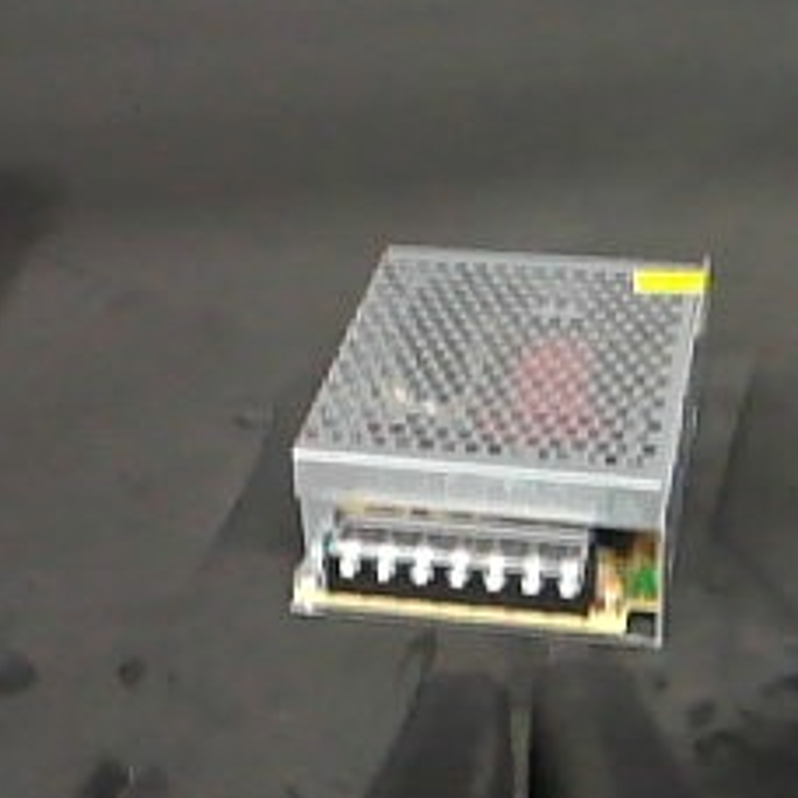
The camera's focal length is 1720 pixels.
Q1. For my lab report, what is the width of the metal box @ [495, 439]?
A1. approximately 10.0cm

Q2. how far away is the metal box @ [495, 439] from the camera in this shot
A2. approximately 44.2cm

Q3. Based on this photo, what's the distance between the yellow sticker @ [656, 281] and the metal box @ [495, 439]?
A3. approximately 8.9cm

